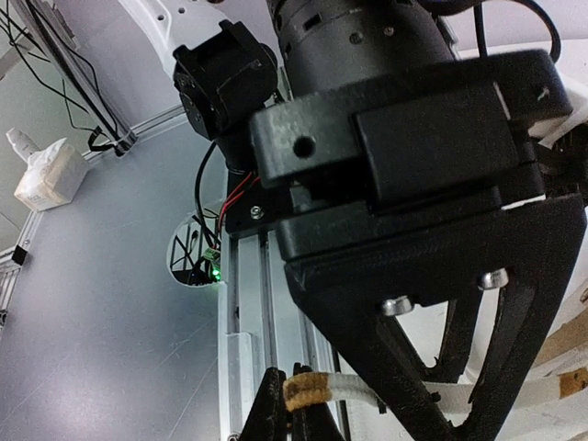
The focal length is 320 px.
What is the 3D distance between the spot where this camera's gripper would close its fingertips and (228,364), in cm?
15.0

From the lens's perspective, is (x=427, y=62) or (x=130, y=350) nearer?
(x=427, y=62)

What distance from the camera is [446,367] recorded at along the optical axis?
0.355ft

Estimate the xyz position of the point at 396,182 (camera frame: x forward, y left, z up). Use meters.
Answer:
(0.051, -0.018, 0.007)

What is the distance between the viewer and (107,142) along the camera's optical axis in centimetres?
49.6

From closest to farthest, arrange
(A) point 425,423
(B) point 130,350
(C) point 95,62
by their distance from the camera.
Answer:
(A) point 425,423
(B) point 130,350
(C) point 95,62

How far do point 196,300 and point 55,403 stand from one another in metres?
0.216

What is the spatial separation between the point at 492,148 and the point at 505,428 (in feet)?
0.690

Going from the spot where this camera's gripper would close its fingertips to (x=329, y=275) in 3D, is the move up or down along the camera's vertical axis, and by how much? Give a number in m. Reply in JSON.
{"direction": "up", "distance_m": 0.041}

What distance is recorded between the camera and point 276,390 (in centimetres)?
7.7

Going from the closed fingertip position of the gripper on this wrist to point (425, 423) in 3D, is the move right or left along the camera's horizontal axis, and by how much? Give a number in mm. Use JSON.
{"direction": "right", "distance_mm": 37}

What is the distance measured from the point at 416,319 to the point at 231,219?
0.188m

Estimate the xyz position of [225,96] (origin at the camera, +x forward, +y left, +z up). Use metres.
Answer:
(0.239, 0.051, 0.101)

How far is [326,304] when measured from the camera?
62mm

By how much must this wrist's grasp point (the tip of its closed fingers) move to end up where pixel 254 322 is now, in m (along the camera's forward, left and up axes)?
(0.149, 0.028, -0.029)

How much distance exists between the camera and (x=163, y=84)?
45.5cm

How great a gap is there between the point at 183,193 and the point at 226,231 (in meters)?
0.111

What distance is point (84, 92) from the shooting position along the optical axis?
0.402 metres

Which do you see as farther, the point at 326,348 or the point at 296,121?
the point at 326,348

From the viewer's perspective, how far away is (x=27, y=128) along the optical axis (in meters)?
0.499

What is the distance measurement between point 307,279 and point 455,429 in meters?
0.069

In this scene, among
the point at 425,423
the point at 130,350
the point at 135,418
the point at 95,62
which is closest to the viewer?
the point at 425,423

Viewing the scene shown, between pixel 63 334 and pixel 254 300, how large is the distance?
0.832 ft

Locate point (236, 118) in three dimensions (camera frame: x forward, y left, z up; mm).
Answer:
(257, 44, 87)

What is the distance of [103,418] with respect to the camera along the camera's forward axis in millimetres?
220

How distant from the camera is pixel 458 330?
0.353 ft

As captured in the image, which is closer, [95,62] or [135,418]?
[135,418]
